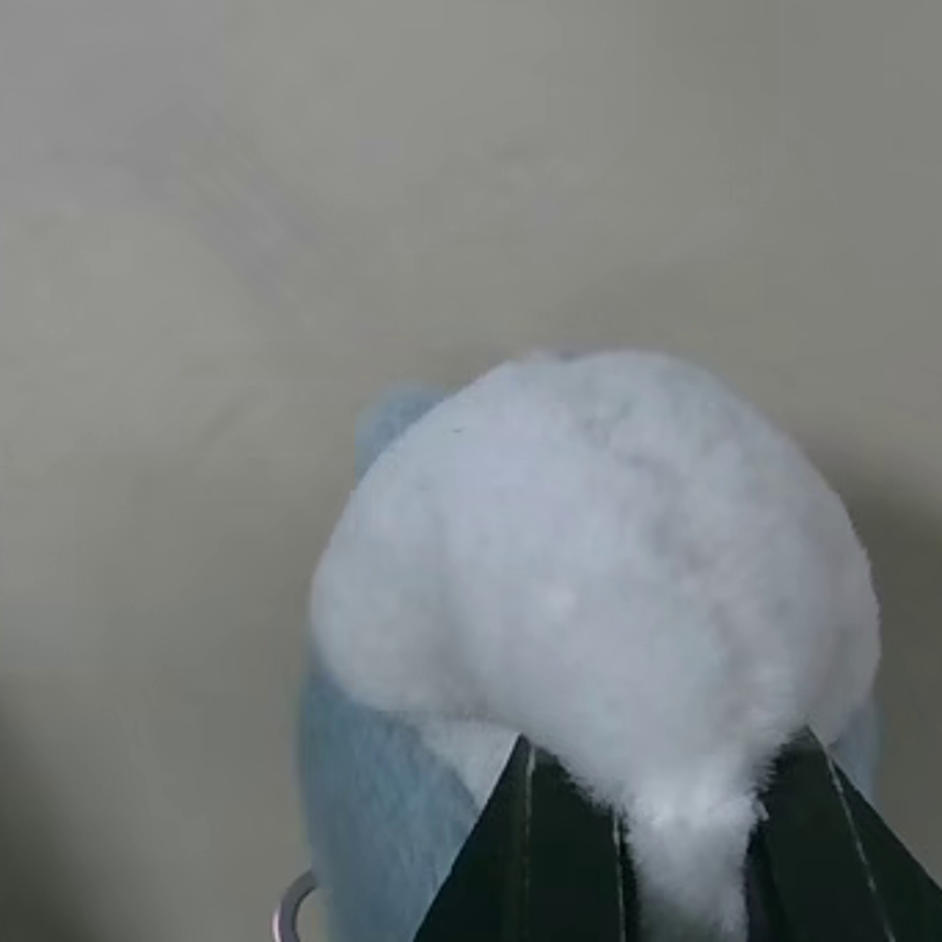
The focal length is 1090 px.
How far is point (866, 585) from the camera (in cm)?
8.9
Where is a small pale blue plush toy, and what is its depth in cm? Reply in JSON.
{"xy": [590, 560], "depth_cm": 7.8}
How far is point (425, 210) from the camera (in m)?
0.179
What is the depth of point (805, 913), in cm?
6.7
